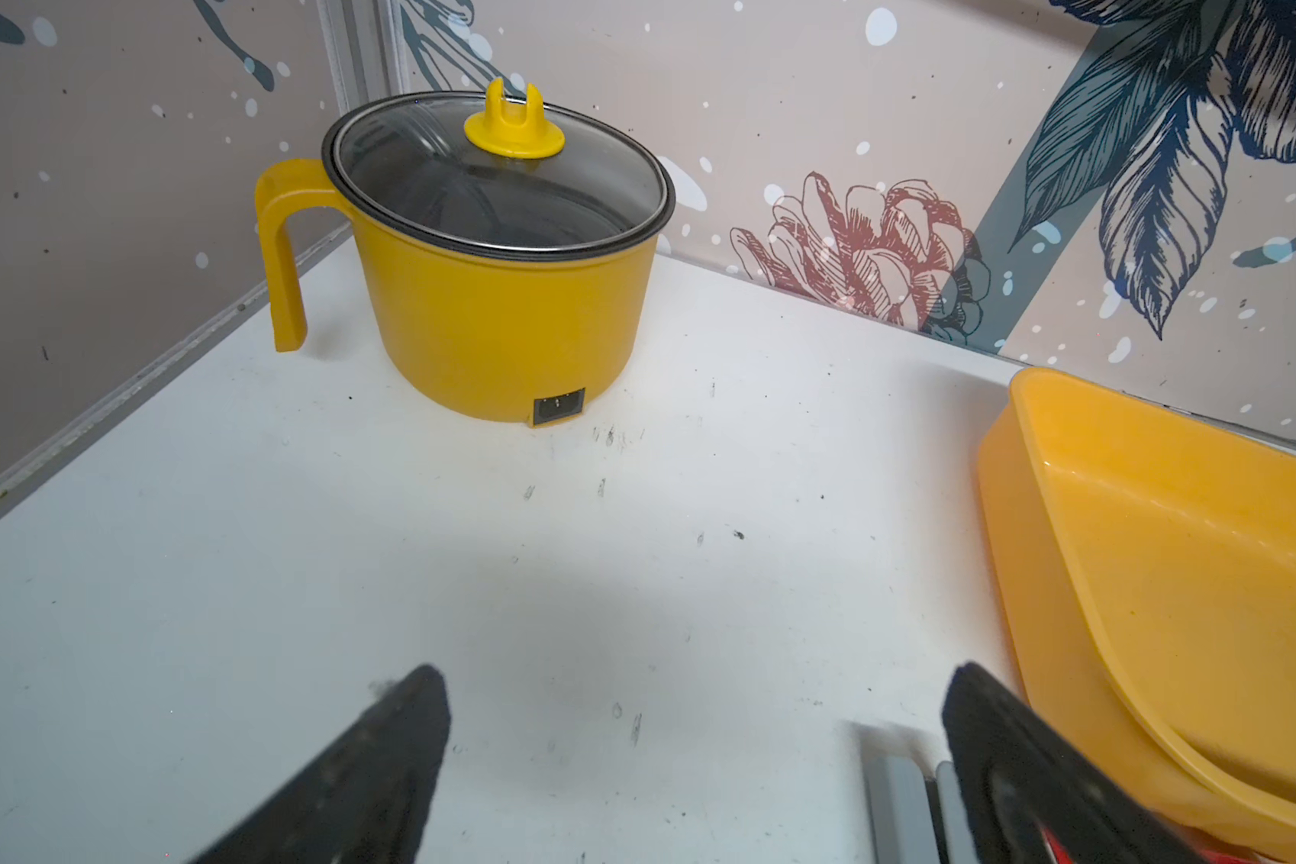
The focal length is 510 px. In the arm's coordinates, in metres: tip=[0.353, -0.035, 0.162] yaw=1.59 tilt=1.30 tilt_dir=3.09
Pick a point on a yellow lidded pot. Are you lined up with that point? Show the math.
Yellow lidded pot: at (503, 305)
Spot straight below the gripper: (594, 841)
Error right in the picture ~ -0.079 m
Error up in the picture ~ 0.172 m
Picture right, in the arm's axes = (cos(yaw), sin(yaw)) = (cos(1.59), sin(1.59)) = (-0.019, 1.000)
Picture up, in the arm's axes = (-sin(yaw), cos(yaw)) = (-1.000, -0.019)
Move = error right * picture right + error up * picture up = -0.079 * (-0.019, 1.000) + 0.172 * (-1.000, -0.019) = (-0.170, -0.082) m
New position = tip + move = (0.353, -0.035) + (-0.170, -0.082) = (0.183, -0.117) m
Distance to move = sqrt((-0.170)**2 + (-0.082)**2) = 0.189 m
Lined up (within 0.02 m)? 0.189 >= 0.02, so no
